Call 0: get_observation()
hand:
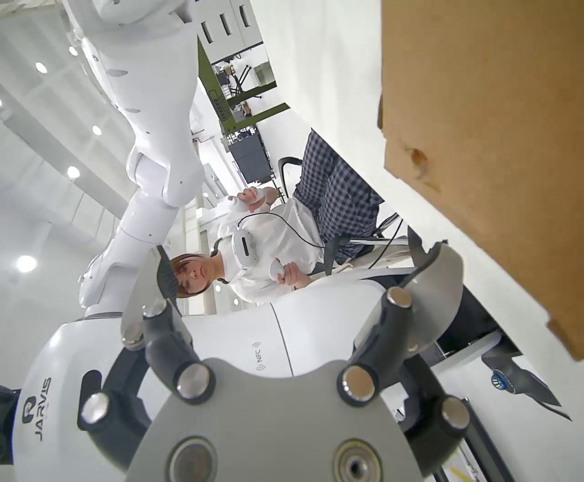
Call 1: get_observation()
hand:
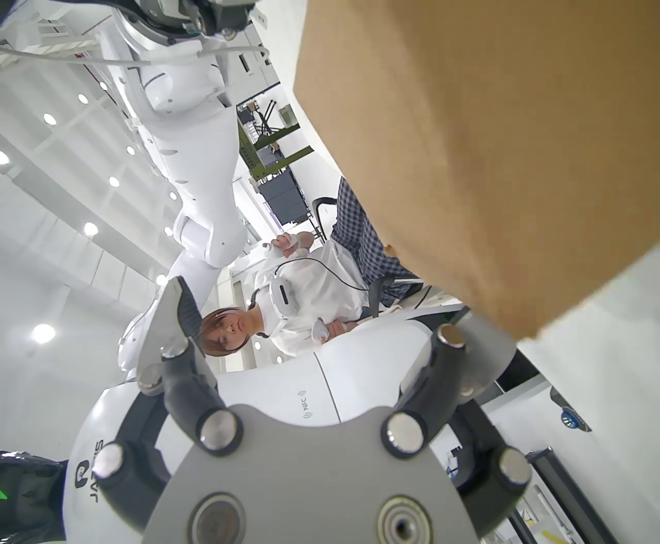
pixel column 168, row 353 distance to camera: 8 centimetres
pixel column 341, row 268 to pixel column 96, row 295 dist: 471 centimetres
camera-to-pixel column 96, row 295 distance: 376 centimetres
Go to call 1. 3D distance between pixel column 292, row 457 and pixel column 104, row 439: 42 centimetres
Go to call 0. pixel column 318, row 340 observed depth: 31 centimetres
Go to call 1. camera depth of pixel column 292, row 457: 5 centimetres
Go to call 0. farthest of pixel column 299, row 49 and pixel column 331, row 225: Pixel column 331, row 225
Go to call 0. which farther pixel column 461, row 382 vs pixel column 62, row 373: Pixel column 461, row 382
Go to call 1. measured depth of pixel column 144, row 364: 8 centimetres
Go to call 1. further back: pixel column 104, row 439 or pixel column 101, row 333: Pixel column 101, row 333
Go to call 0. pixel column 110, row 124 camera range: 503 centimetres
